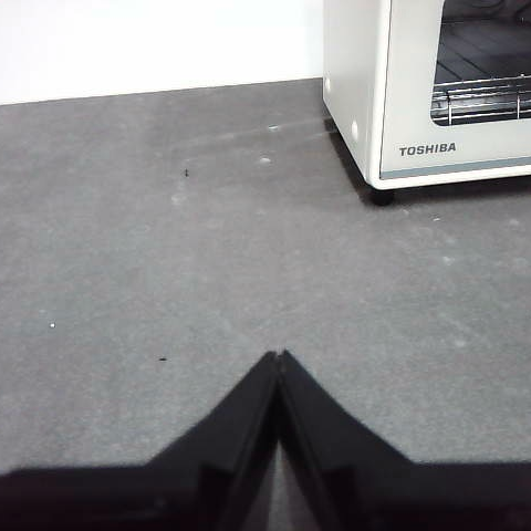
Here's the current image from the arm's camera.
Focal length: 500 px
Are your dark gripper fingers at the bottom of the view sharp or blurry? Somewhat blurry
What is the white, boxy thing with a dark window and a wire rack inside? A toaster oven
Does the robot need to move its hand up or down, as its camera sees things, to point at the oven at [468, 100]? Up
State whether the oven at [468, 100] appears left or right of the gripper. Right
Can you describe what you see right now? A white Toshiba toaster oven stands at the upper right on a grey, slightly speckled surface with a white wall behind it, and my black gripper shows at the bottom.
